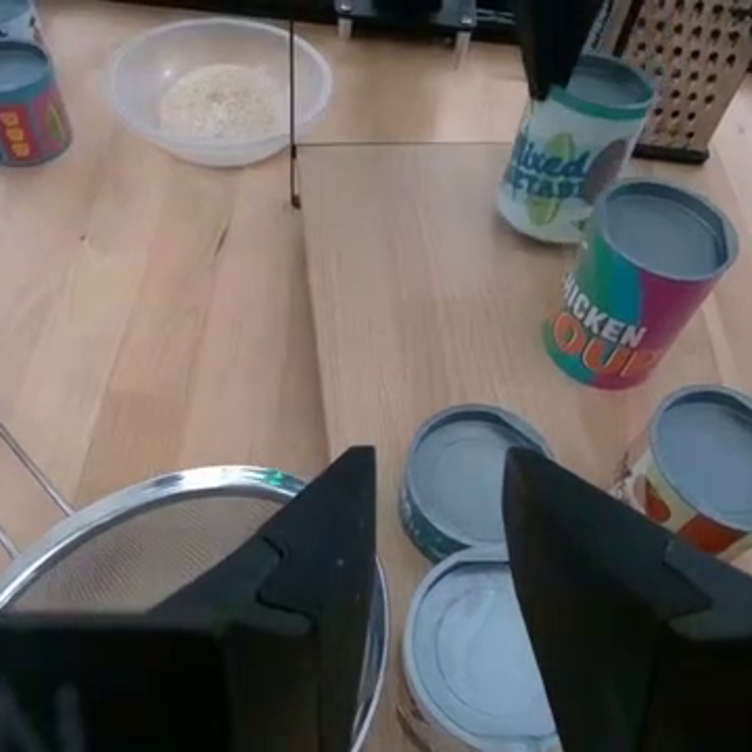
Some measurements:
> How wide must the gripper open to fit around the can seen at (x=659, y=251) (millimetres)?
Around 60 millimetres.
> The can seen at (x=659, y=251) — how long is it (millimetres)?
Around 103 millimetres.
> Distance of the can seen at (x=659, y=251) from the lens (millimetres)?
Around 307 millimetres.
